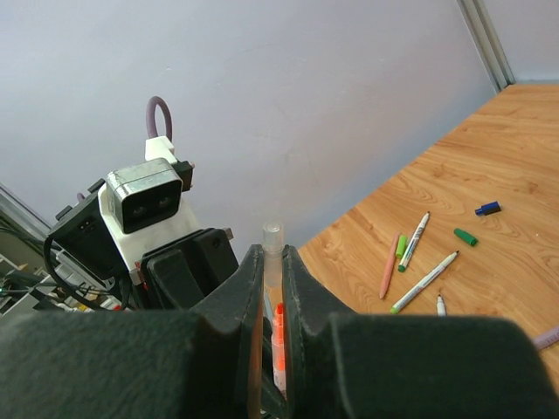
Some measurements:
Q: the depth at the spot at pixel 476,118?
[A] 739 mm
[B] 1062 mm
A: A
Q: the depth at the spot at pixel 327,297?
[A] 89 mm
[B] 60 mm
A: A
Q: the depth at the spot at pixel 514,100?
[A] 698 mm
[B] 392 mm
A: A
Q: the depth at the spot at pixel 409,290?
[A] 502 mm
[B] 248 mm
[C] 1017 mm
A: A
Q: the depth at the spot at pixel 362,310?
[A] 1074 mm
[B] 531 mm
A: B
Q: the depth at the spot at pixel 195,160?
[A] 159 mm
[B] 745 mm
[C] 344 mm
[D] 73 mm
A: B
